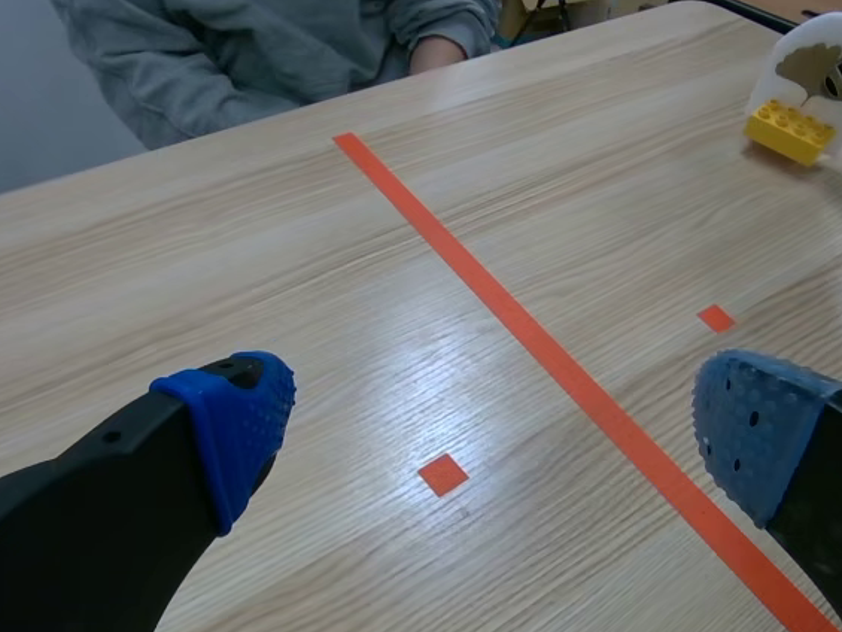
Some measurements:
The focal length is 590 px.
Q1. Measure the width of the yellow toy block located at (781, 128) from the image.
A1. about 3.5 cm

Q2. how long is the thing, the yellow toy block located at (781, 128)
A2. about 6.2 cm

